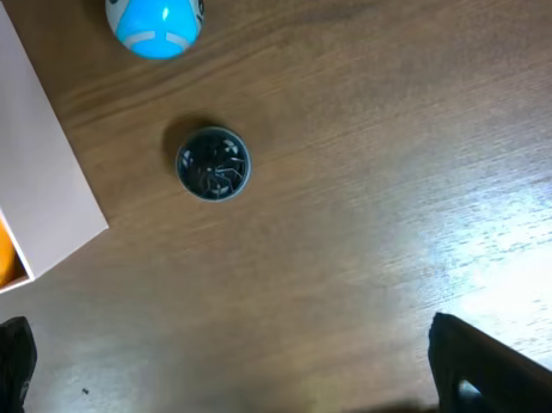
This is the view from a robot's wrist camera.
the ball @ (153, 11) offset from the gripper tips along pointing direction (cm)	17.1
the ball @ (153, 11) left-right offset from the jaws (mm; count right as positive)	-40
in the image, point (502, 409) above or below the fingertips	below
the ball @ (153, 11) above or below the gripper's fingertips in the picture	above
